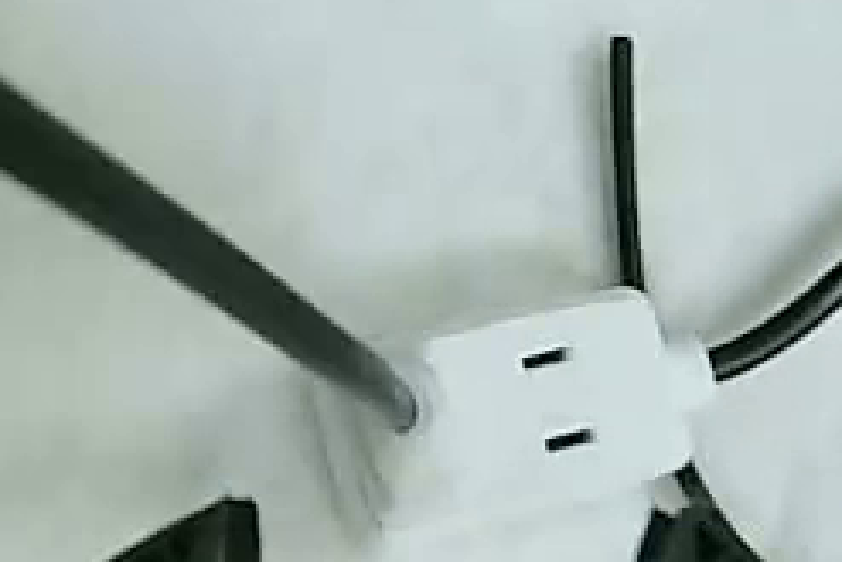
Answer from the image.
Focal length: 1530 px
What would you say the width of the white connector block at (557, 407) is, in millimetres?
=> 27 mm
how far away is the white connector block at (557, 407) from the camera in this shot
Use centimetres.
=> 21.0 cm
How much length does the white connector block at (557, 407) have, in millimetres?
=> 57 mm
